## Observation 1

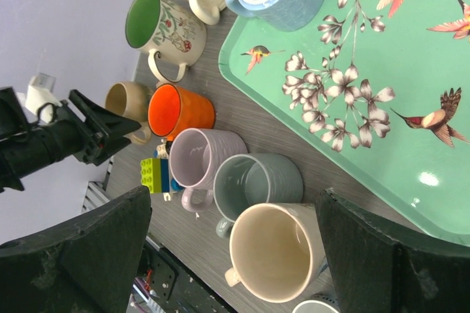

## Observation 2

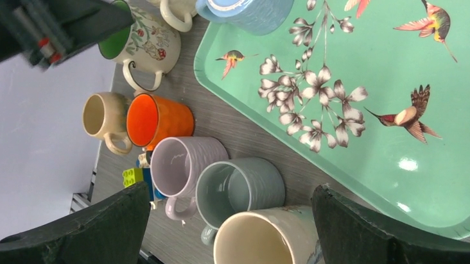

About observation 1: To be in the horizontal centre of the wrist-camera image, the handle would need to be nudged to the right.
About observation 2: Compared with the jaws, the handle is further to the left in the image.
